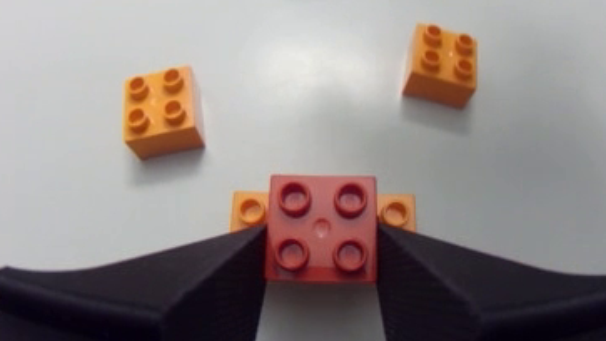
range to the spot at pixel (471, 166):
6.3 in
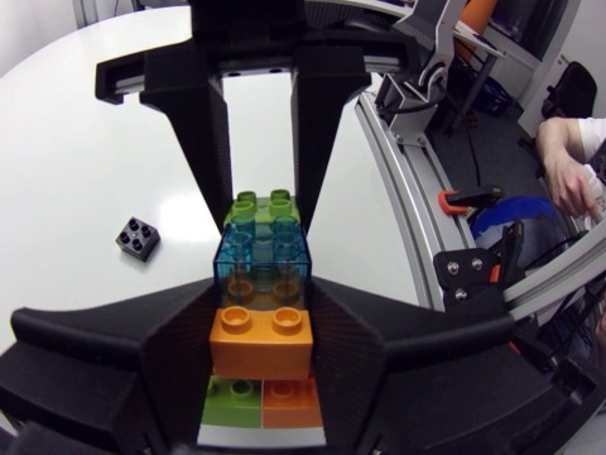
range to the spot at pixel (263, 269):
3.7 in
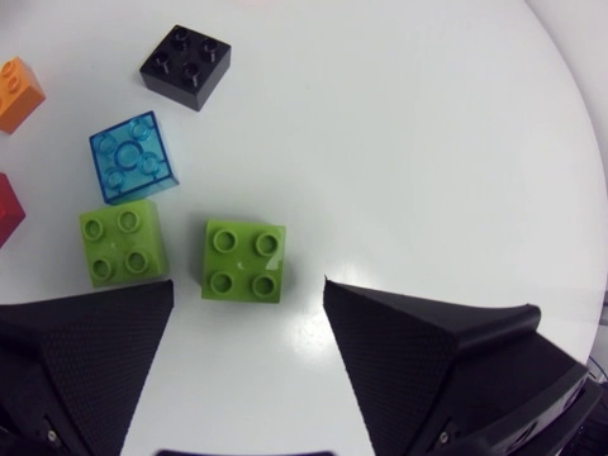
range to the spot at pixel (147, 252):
3.9 in
